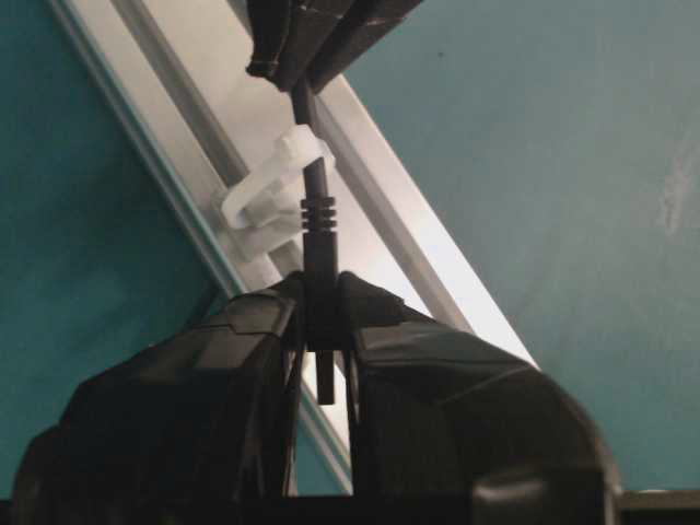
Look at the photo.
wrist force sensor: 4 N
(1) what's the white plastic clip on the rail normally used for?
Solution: it's normally used to hold a cable in place.
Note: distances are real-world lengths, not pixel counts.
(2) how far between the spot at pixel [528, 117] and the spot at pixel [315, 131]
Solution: 11.0 cm
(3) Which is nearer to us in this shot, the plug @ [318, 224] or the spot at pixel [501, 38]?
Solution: The plug @ [318, 224]
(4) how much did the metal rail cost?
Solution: can't tell from the photo
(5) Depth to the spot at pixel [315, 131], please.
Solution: 16.0 cm
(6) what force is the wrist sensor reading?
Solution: it reads 4 N
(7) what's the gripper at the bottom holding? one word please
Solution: connector
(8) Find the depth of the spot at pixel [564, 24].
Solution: 25.6 cm
